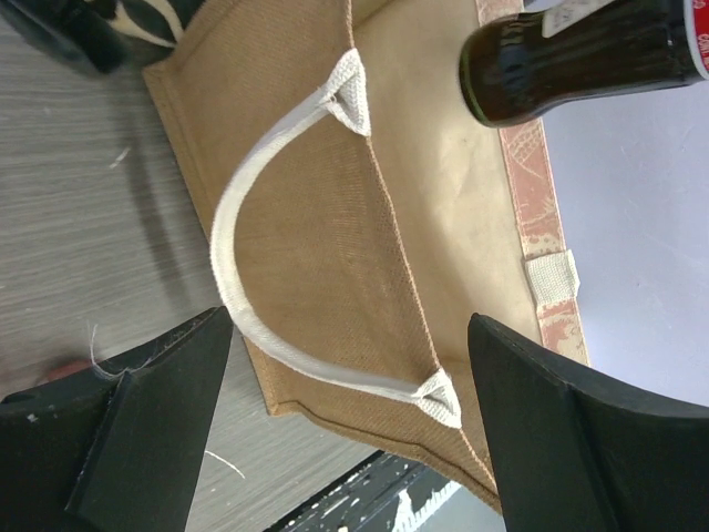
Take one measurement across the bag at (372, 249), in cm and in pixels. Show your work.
True size ≈ 24.9 cm
Opposite edges: (217, 283), (556, 209)
Apparent size = √((556 - 217)² + (283 - 209)²) = 347 px
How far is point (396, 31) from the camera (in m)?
0.318
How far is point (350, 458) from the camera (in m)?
0.501
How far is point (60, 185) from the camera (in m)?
0.321
